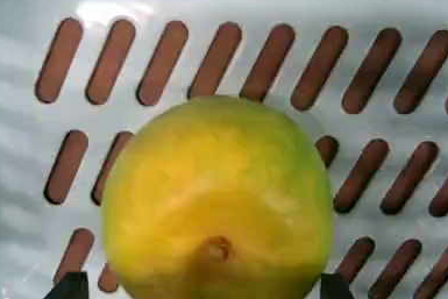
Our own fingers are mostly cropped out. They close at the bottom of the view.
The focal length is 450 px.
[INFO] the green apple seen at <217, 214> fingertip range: 4.0 cm
